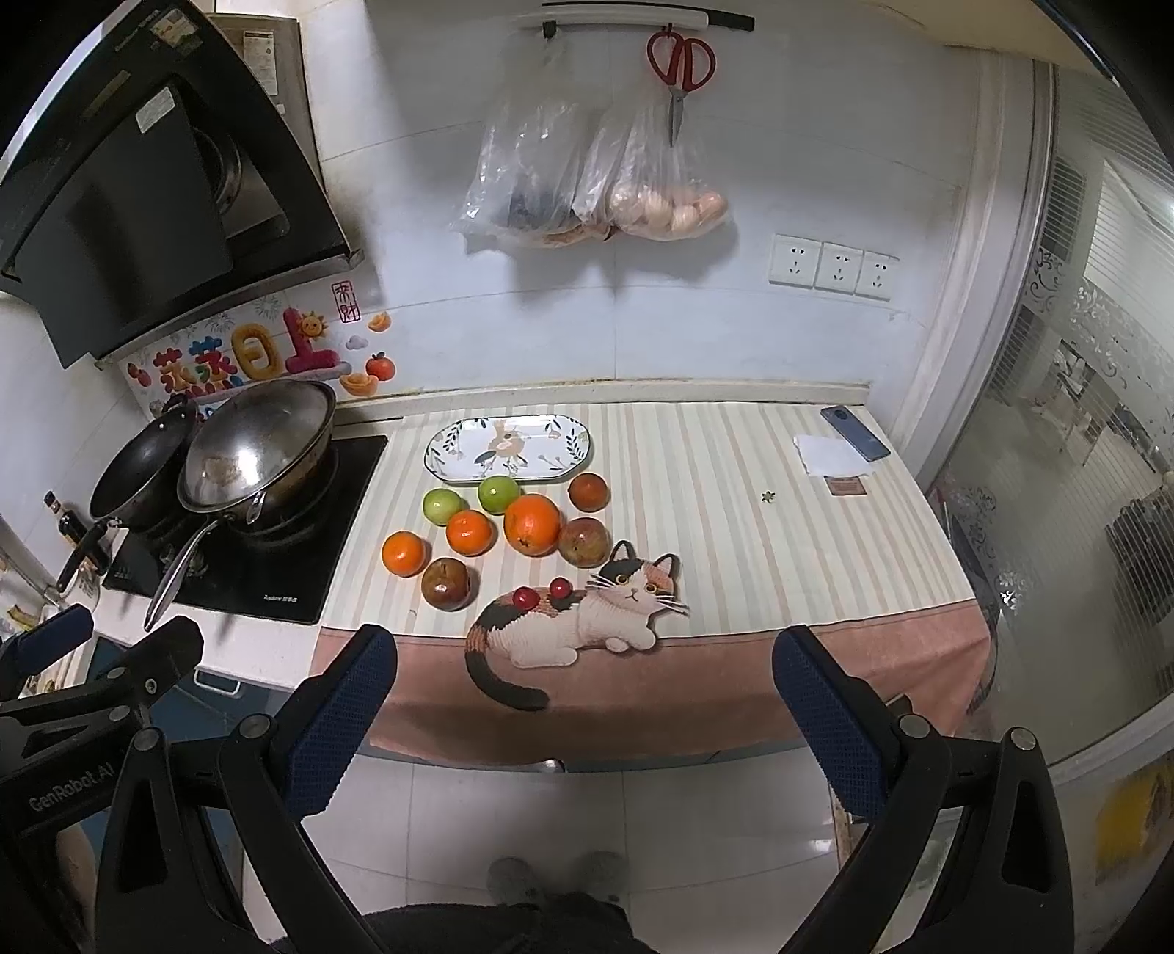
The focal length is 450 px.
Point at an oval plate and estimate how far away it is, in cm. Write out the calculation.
Pixel: (523, 448)
Endpoints: (424, 452), (590, 446)
Size in pixels = √((590 - 424)² + (452 - 446)²) = 166 px
Real size ≈ 28.4 cm
Depth = focal length × real size / size in pixels = 450 × 28.4 / 166 = 77.0 cm
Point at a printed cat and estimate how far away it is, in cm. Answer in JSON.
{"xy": [609, 614], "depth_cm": 55.2}
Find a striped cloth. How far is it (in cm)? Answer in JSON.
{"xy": [690, 472], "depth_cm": 71.5}
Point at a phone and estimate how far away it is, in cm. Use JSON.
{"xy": [841, 419], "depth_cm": 79.9}
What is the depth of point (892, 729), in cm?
6.5
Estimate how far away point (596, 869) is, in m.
0.854
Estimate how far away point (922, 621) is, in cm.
49.8
